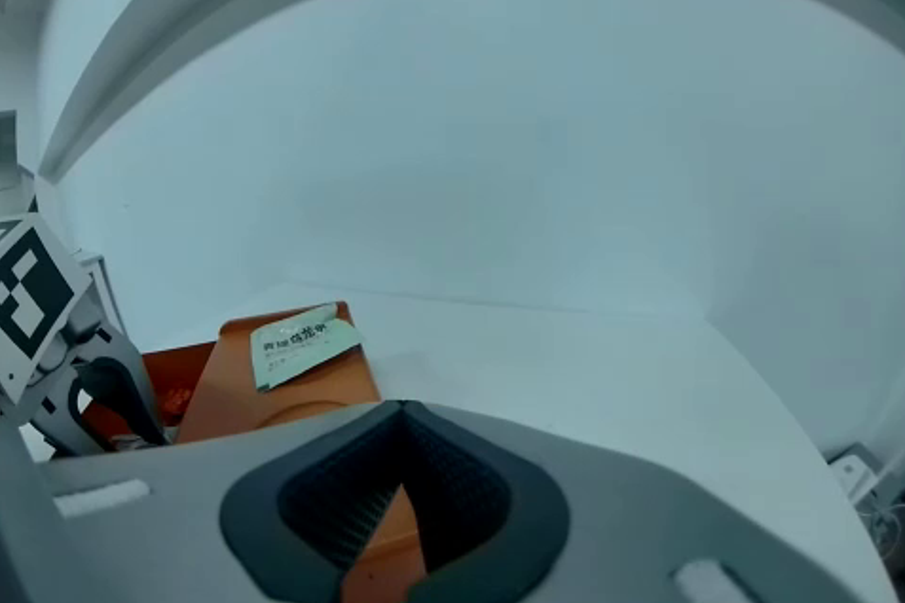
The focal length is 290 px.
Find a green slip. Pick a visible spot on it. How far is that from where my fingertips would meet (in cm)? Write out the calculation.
Where the fingertips would meet: at (396, 396), depth ≈ 10.7 cm
Green slip: at (298, 346), depth ≈ 22.0 cm
Forward = object depth − fingertip depth = 22.0 − 10.7 = 11.3 cm
Right of the fingertips ≈ -8.8 cm
Down from the fingertips ≈ 1.6 cm
Total distance = √(forward² + right² + down²) = √(11.3² + (-8.8)² + 1.6²) = 14.4 cm
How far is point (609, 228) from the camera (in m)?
0.360
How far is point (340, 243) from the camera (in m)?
0.528
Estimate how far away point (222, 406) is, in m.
0.165
